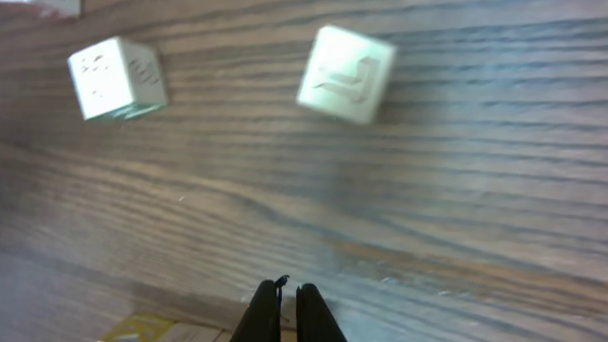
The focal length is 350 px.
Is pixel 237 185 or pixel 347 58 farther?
pixel 237 185

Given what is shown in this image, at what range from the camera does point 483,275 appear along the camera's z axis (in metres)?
0.158

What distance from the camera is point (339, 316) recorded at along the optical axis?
0.178 meters

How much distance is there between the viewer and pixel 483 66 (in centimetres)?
14.7

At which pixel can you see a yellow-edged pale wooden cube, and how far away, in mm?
(127, 336), 191 mm

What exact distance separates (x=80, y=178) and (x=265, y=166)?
121 millimetres

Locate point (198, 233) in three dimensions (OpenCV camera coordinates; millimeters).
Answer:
(-59, 35, 193)

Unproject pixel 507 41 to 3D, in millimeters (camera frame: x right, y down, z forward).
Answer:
(83, -53, 143)

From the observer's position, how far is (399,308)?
17.0cm

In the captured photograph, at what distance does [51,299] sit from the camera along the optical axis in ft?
0.752

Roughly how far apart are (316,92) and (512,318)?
0.133m

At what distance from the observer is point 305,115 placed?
0.169m

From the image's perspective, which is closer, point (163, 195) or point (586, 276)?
point (586, 276)

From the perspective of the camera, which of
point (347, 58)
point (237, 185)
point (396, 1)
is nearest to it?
point (347, 58)

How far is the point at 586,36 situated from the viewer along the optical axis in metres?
0.136

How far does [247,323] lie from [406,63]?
127mm

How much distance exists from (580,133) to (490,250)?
6.0 cm

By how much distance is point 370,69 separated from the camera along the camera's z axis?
0.129m
